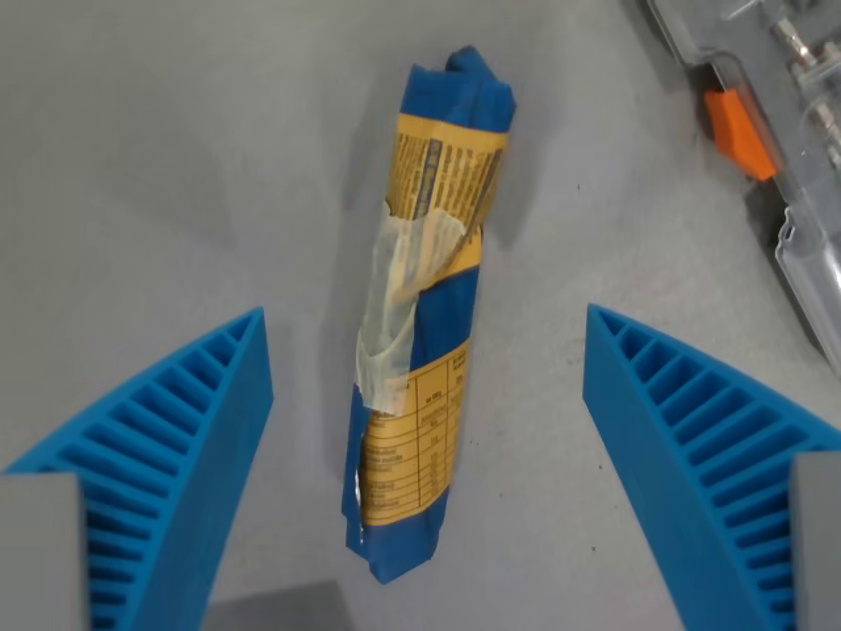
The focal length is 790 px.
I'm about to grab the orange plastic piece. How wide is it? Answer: 12 mm
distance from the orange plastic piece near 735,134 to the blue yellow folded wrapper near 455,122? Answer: 77 mm
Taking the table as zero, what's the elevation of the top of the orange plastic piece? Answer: 20 mm
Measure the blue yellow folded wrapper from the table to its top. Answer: 39 mm
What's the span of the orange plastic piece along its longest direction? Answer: 27 mm
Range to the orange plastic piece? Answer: 210 mm
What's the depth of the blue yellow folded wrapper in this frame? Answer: 188 mm
